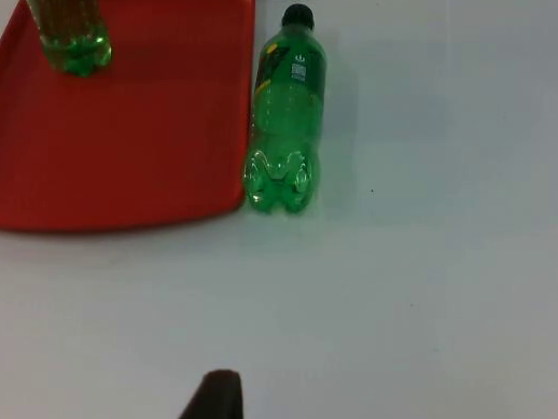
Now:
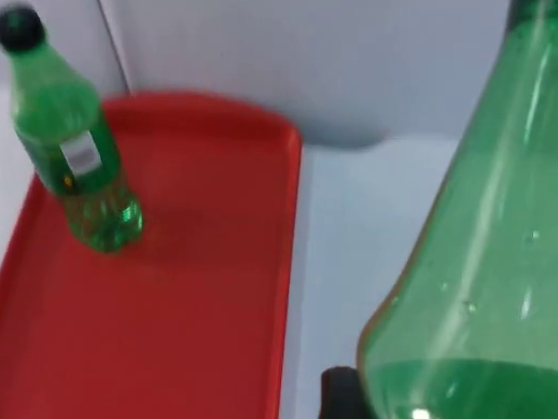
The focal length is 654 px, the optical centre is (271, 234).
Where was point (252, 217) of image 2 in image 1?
[213, 46]
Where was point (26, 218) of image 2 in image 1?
[0, 55]
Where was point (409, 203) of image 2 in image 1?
[355, 30]
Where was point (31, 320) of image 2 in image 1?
[9, 125]
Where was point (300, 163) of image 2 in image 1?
[254, 5]
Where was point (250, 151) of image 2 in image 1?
[208, 3]
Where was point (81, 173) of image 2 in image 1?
out of view
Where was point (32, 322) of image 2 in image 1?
[10, 127]
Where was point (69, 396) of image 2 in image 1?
[48, 174]
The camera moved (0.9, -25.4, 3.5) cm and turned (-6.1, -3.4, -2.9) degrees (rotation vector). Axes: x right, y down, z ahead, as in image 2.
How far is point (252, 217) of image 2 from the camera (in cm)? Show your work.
In image 1: (213, 46)
Lens distortion: small
With the camera's turn undone = (213, 46) rotated by (6.1, 3.4, 2.9) degrees = (262, -33)
Shift in y = -33 - 217 = -250 px
Pixels from centre = -33 - 234 = -267 px
Depth = (focal length * move down - pixels from centre * move ahead) / shift = (654 * (-25.4) - (-267) * 3.5) / (-250) = (-16611.6 - (-934.5)) / (-250) = -15677.1 / (-250) = 62.7 cm
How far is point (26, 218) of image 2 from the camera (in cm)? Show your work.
In image 1: (0, 55)
Lens distortion: small
With the camera's turn undone = (0, 55) rotated by (6.1, 3.4, 2.9) degrees = (47, -30)
Shift in y = -30 - 218 = -248 px
Pixels from centre = -30 - 234 = -264 px
Depth = (focal length * move down - pixels from centre * move ahead) / shift = (654 * (-25.4) - (-264) * 3.5) / (-248) = (-16611.6 - (-924)) / (-248) = -15687.6 / (-248) = 63.3 cm
